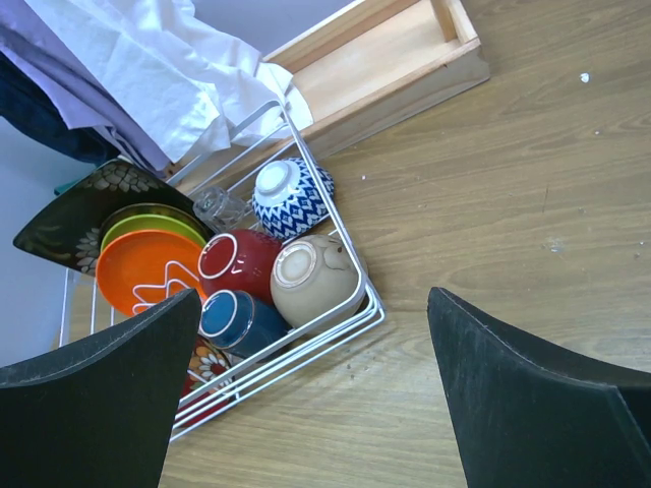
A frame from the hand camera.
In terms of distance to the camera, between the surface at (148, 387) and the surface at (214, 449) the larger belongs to the surface at (214, 449).
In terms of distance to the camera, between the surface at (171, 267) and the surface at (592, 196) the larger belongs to the surface at (171, 267).
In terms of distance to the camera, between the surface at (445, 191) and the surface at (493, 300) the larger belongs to the surface at (445, 191).
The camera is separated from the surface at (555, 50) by 46 centimetres.
